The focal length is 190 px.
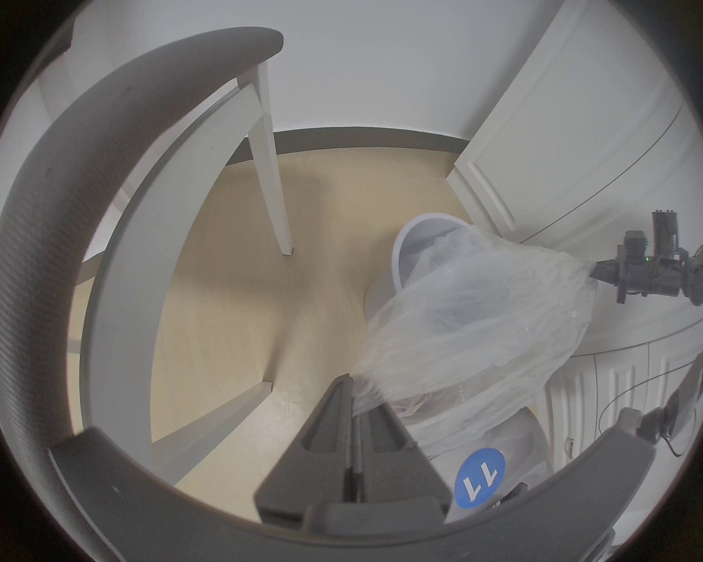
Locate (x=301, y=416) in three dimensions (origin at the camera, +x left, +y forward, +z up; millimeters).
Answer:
(111, 360, -300)

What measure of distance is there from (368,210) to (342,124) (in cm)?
34.8

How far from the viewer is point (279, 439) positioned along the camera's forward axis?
33.3 centimetres

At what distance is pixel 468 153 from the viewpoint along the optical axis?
1.773 ft

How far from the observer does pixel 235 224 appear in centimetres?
47.2

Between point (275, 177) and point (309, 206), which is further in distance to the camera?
point (309, 206)

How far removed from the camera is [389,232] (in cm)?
55.2

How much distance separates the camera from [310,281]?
462 millimetres

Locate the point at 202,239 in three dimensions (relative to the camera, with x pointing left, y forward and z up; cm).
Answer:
(41.8, 44.1, 12.1)

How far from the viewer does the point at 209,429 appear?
0.383 feet

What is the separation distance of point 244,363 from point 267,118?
0.45 metres

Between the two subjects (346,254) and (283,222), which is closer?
(283,222)

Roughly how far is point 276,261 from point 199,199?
375 millimetres

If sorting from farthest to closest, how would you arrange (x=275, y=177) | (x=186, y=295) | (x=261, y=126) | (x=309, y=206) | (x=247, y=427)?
(x=309, y=206) → (x=186, y=295) → (x=247, y=427) → (x=275, y=177) → (x=261, y=126)

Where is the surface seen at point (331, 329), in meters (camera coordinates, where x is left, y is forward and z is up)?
(0.046, 0.436, -0.109)

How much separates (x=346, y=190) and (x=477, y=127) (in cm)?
77.8

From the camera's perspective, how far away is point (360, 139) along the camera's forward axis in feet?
2.07

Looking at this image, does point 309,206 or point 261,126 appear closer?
point 261,126

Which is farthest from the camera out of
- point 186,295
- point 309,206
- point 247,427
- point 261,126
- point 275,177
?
point 309,206

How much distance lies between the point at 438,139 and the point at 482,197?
392mm

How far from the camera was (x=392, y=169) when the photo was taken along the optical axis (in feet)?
2.15

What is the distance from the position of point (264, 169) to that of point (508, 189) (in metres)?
0.68

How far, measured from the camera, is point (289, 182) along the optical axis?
0.55 m
